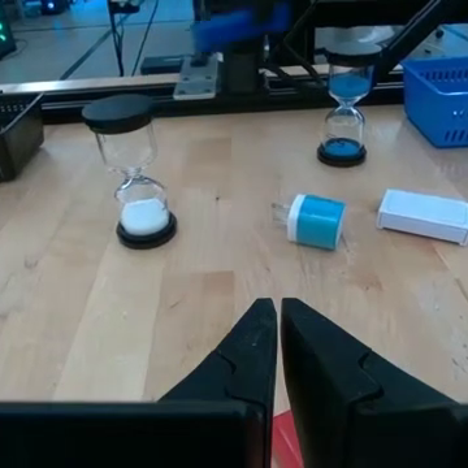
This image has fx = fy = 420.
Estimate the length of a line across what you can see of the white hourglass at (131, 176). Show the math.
Physical size ≈ 10.5 cm
Edges: (115, 97), (146, 247)
Apparent size = √((146 − 115)² + (247 − 97)²) = 153 px
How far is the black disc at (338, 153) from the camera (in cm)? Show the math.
Physical size ≈ 4.4 cm
Edges: (317, 153), (365, 153)
Apparent size = 365 − 317 = 48 px
Distance = focal length × physical size / apparent size = 420 × 4.4 / 48 = 38.5 cm
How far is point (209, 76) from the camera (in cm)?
54.6
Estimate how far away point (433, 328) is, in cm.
23.6
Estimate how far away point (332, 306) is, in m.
0.254
